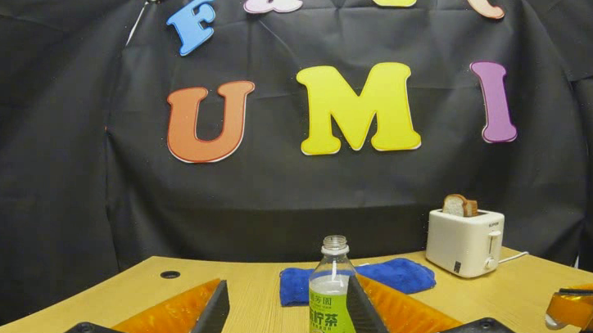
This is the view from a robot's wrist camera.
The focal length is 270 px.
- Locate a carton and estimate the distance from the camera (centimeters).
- I can't tell, because I don't see any carton.
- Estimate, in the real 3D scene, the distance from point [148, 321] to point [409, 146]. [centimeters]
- I get 69.3 centimetres.
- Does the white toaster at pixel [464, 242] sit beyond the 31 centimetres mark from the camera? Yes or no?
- Yes
